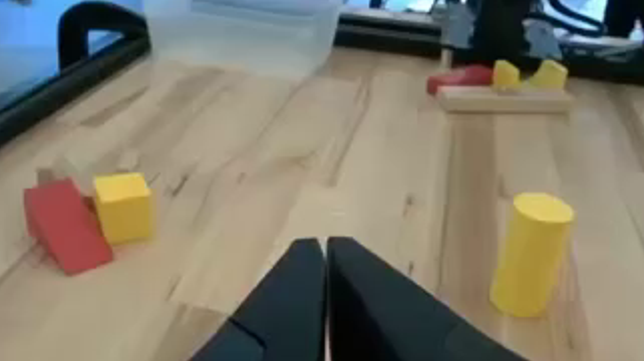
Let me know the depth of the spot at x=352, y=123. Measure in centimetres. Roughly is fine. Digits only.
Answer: 56
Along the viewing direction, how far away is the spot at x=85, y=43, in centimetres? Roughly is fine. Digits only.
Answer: 67
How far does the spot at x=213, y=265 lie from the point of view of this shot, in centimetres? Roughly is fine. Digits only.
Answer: 37
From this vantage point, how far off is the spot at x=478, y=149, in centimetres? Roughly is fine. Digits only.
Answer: 54
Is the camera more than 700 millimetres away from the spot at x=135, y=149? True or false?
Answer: false
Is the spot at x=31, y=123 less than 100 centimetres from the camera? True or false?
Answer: true
